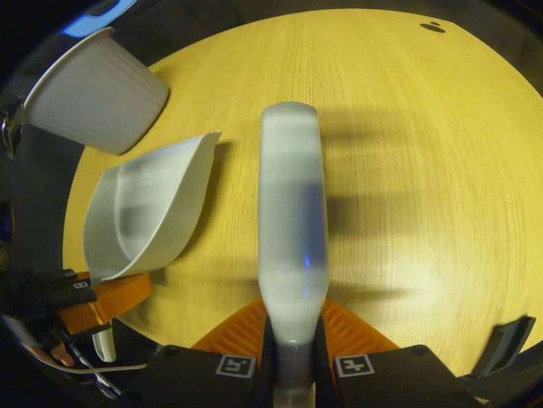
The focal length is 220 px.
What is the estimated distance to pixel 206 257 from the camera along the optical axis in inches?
6.90

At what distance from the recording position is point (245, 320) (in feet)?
0.332

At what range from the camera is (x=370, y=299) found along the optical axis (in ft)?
0.417

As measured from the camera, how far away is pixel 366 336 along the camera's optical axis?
0.262ft

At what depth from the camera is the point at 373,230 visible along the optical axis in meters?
0.135

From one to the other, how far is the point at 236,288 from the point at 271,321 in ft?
0.237

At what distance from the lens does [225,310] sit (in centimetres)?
16.2

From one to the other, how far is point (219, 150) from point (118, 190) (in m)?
0.149

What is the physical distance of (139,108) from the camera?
0.217 metres

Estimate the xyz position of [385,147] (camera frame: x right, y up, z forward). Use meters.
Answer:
(0.083, 0.049, 0.141)

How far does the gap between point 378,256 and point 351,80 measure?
17.3cm

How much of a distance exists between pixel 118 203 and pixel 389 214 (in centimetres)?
28.1

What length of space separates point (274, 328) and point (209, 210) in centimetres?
12.3

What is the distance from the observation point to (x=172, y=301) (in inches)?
7.19

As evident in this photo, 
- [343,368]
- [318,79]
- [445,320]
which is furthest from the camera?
[318,79]

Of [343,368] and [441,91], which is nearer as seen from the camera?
[343,368]

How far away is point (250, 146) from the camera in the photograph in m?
0.181

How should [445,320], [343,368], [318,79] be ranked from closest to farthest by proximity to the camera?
[343,368] < [445,320] < [318,79]

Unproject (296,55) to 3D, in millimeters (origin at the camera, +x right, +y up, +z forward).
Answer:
(24, 188, 188)

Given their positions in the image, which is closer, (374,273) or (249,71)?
(374,273)

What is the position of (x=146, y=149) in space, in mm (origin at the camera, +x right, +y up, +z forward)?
(-160, 80, 238)

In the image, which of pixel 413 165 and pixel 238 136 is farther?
pixel 238 136

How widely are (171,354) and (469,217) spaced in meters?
0.201
